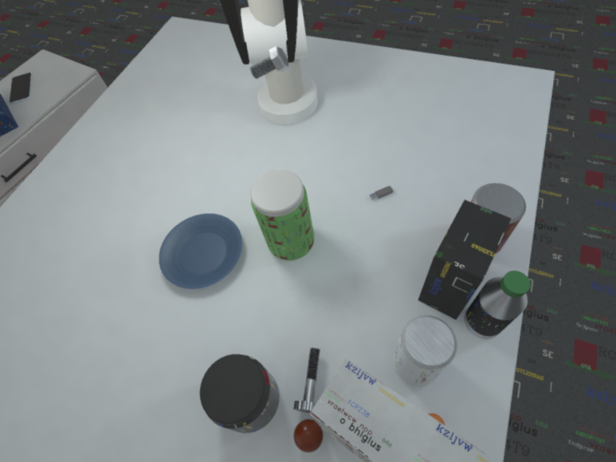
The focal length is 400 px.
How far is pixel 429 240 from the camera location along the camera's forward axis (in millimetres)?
680

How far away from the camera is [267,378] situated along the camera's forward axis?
513 millimetres

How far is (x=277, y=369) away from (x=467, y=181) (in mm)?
476

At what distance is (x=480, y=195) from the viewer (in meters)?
0.587

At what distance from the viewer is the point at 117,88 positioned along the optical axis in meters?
0.986

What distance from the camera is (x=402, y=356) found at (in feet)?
1.616

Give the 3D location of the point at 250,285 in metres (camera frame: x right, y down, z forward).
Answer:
(-0.097, 0.093, 0.672)

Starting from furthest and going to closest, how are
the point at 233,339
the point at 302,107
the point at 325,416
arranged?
the point at 302,107 > the point at 233,339 > the point at 325,416

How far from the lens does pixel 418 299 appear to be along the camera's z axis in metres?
0.622

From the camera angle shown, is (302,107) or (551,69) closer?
(302,107)

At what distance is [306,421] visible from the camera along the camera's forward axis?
20.73 inches

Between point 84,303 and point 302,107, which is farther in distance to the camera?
point 302,107

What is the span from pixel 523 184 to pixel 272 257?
474 mm

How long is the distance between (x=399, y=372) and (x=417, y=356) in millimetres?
98

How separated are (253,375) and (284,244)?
0.694 feet

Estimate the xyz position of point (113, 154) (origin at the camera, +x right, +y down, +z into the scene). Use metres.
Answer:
(-0.427, -0.169, 0.869)

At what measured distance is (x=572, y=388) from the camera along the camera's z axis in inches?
49.09
